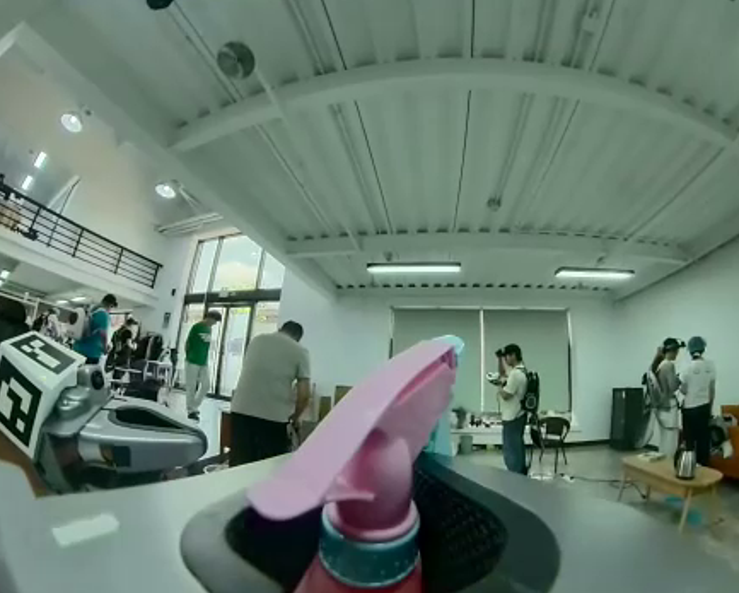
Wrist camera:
How much more distant from the viewpoint is the surface at (157, 363) than the surface at (576, 470)?
Options: 4.36 meters | 6.40 meters | 2.03 meters | 2.97 meters
-> 2.97 meters
Quick one: the surface at (509, 298) or the surface at (533, 414), which is farther out from the camera?
Options: the surface at (509, 298) | the surface at (533, 414)
-> the surface at (509, 298)
how far between the surface at (157, 363) and the surface at (576, 470)
Options: 8.60 meters | 15.14 meters
-> 8.60 meters
Which is the more faraway one, the surface at (360, 272) or the surface at (374, 190)?
Options: the surface at (374, 190) | the surface at (360, 272)
-> the surface at (360, 272)
please estimate depth for the surface at (480, 182)
Options: 3.21 meters | 2.20 meters
-> 2.20 meters
I'm wondering how far the surface at (480, 182) is from the surface at (360, 272).
Options: 0.71 meters | 2.73 meters | 1.39 meters
-> 2.73 meters
Estimate the distance that separates the surface at (533, 414) and the surface at (509, 298).
Options: 0.96 meters | 1.59 meters | 2.64 meters | 0.57 meters
-> 2.64 meters
